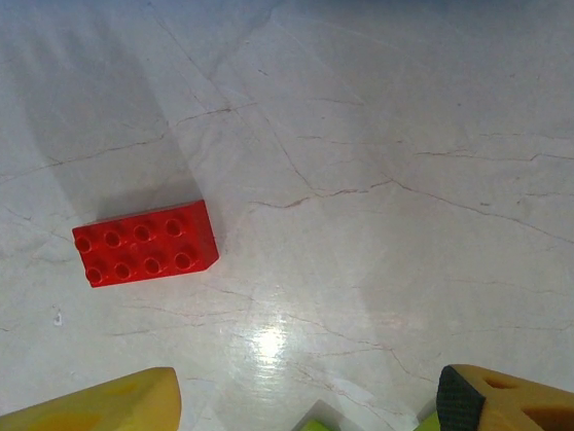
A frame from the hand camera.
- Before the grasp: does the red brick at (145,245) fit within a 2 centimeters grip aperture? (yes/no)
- no
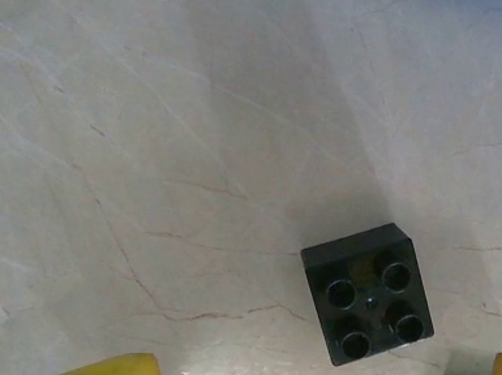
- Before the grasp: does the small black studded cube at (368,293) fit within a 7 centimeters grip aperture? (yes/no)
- yes
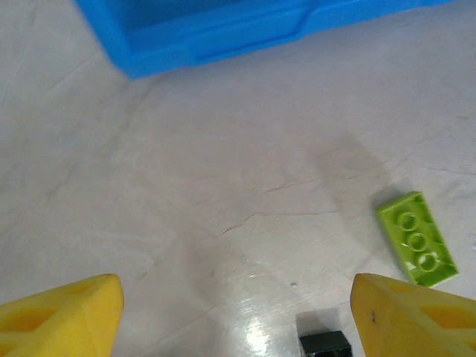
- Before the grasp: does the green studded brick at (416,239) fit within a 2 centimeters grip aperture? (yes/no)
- no
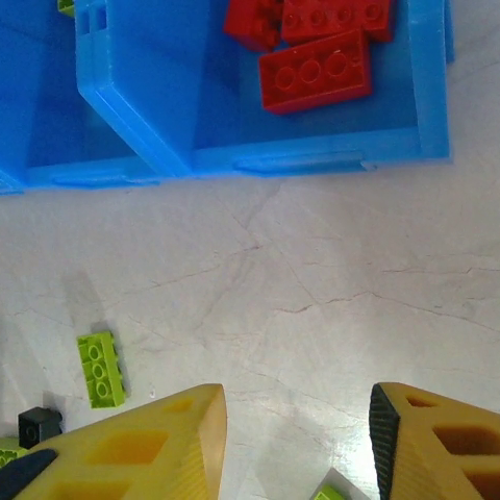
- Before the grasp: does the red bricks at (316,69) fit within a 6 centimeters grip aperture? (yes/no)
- yes
